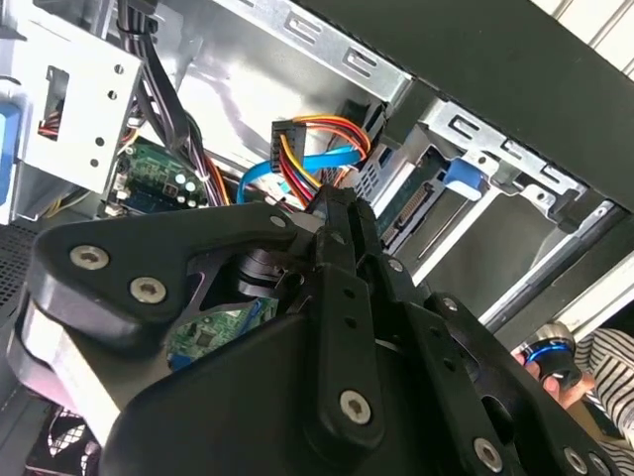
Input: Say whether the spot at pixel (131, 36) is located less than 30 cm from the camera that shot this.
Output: yes
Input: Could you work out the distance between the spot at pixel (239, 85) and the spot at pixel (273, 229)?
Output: Roughly 23 cm.
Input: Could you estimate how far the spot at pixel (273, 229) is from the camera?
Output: 11 cm from the camera.
